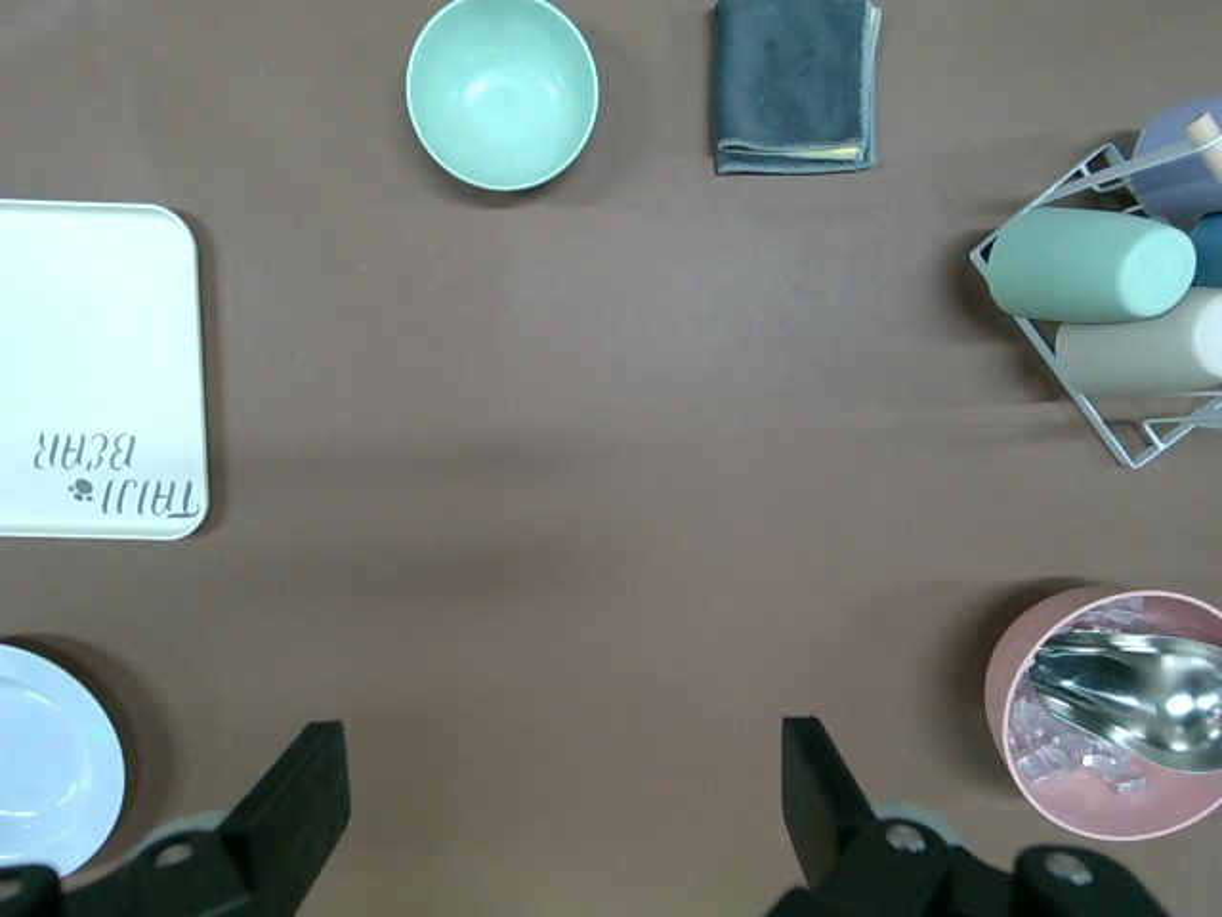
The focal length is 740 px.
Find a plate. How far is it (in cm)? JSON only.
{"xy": [62, 753], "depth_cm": 62.5}
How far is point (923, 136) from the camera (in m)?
0.57
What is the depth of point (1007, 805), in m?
0.65
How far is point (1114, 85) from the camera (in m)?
0.57
